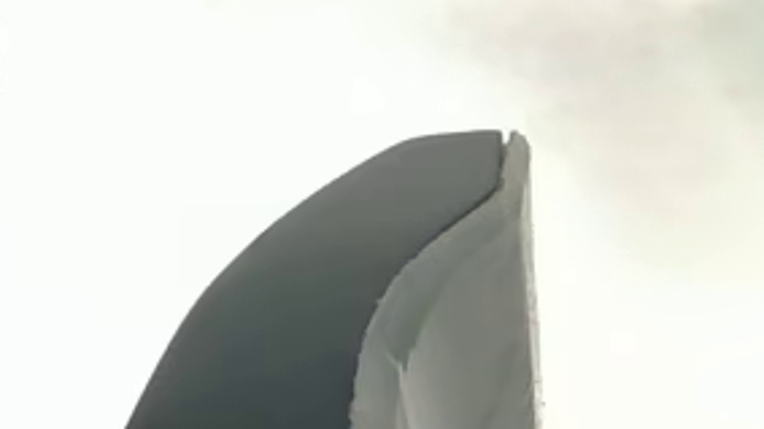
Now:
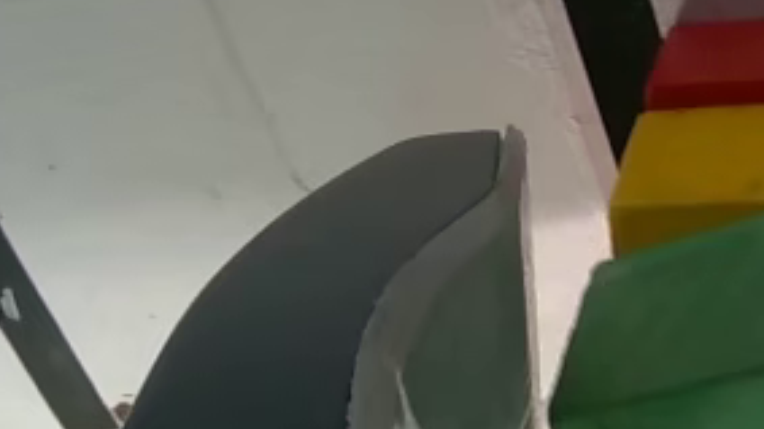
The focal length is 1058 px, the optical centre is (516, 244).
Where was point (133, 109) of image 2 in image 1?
out of view
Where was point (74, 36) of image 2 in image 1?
out of view
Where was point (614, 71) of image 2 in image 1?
out of view
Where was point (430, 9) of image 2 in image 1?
out of view
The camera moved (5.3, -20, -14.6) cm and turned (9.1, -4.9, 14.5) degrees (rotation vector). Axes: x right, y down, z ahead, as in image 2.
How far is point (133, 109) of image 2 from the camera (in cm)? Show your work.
In image 1: out of view, so can't triangulate
Depth by eye ≈ 26.1 cm
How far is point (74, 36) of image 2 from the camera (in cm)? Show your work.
In image 1: out of view, so can't triangulate
Depth by eye ≈ 25.5 cm
